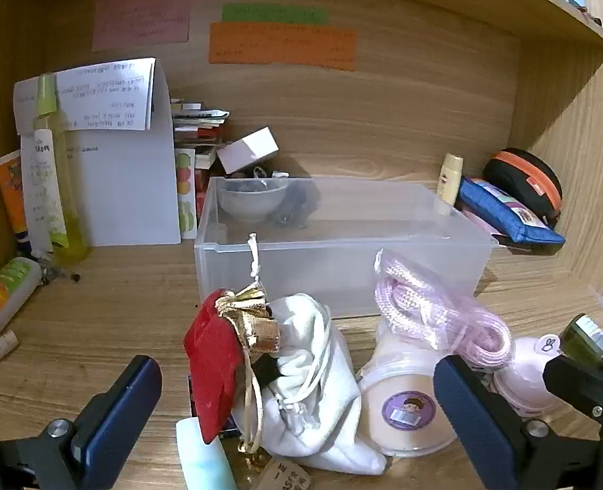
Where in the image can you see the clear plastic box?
[341, 245]

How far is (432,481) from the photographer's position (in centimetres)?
14.0

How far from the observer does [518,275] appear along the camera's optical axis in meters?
0.36

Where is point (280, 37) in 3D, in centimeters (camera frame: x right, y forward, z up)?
(-2.8, 39.2, 28.8)

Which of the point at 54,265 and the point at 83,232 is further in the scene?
the point at 83,232

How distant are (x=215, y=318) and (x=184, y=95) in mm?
383

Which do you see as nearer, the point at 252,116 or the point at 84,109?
the point at 84,109

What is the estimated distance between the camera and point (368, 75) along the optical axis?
435 millimetres

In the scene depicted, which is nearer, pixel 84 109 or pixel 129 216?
pixel 84 109

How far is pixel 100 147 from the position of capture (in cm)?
30.5

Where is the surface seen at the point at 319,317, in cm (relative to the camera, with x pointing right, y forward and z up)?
(0.9, 16.1, -3.6)

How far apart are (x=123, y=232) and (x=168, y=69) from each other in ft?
0.76

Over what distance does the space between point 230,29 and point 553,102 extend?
50.3cm

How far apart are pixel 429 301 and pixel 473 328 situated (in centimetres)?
4.5

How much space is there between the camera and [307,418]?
0.471ft

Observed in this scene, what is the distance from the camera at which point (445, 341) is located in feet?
0.49

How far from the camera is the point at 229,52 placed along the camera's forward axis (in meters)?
0.39

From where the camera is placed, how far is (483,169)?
53.0 centimetres
